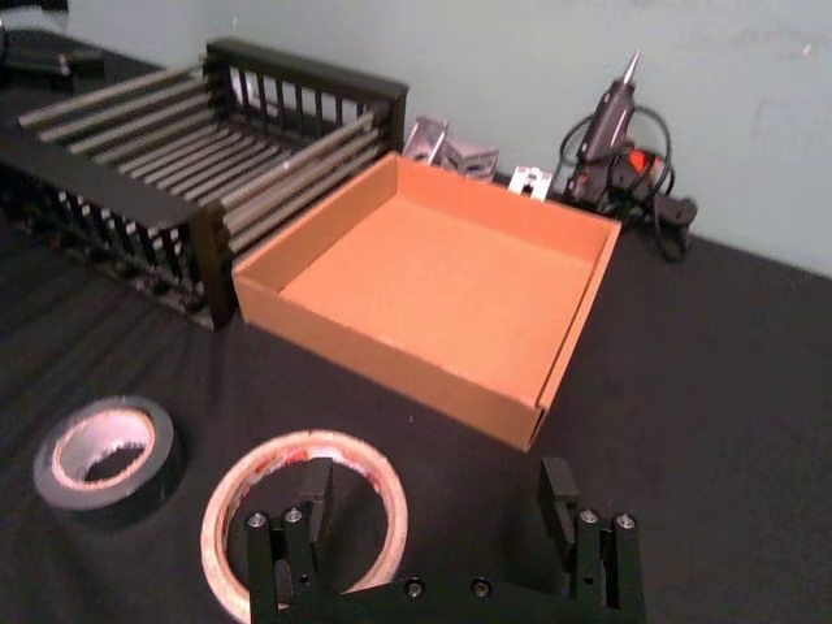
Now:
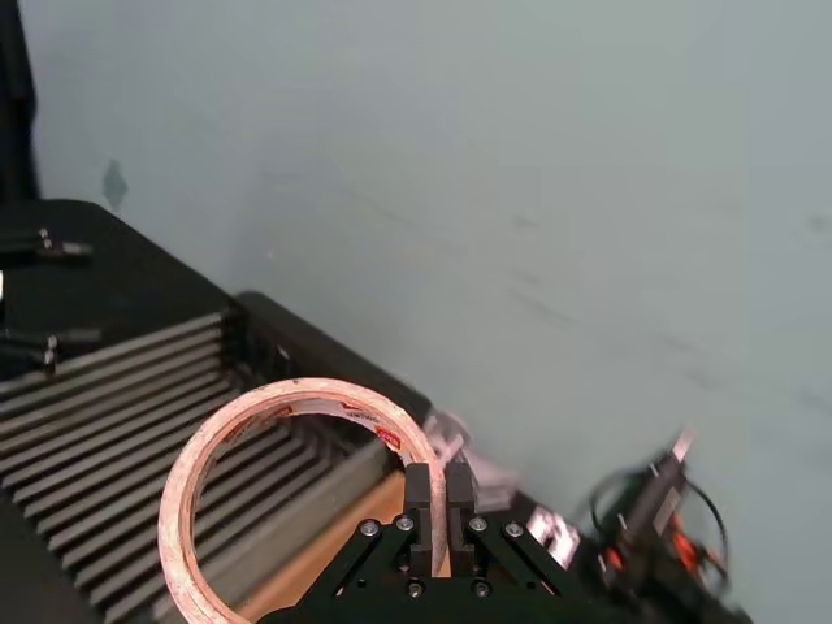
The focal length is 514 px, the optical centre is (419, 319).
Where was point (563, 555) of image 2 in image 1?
[541, 196]
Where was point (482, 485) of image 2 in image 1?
[466, 157]
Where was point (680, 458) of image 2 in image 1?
[626, 79]
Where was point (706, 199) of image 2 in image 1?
out of view
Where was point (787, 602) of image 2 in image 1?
[723, 189]
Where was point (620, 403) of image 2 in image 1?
[574, 52]
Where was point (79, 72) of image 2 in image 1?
out of view
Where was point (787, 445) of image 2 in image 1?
[715, 38]
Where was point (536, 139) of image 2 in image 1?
out of view
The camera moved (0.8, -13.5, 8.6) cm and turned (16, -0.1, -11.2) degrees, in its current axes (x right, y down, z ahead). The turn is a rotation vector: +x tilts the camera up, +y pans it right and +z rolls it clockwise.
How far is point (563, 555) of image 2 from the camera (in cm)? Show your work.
In image 1: (541, 196)
Lens distortion: small
Corrected for the turn = (541, 196) rotated by (-16, 0.1, 11.2) degrees = (547, 366)
Parallax in y = 366 - 555 = -189 px
Pixels from centre = 366 - 319 = 47 px
Depth = (focal length * move down - pixels from centre * move ahead) / parallax = (514 * (-13.5) - 47 * 8.6) / (-189) = (-6939 - 404.2) / (-189) = -7343.2 / (-189) = 38.9 cm
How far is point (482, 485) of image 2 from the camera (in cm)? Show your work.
In image 1: (466, 157)
Lens distortion: small
Corrected for the turn = (466, 157) rotated by (-16, 0.1, 11.2) degrees = (480, 316)
Parallax in y = 316 - 485 = -169 px
Pixels from centre = 316 - 319 = -3 px
Depth = (focal length * move down - pixels from centre * move ahead) / parallax = (514 * (-13.5) - (-3) * 8.6) / (-169) = (-6939 - (-25.8)) / (-169) = -6913.2 / (-169) = 40.9 cm
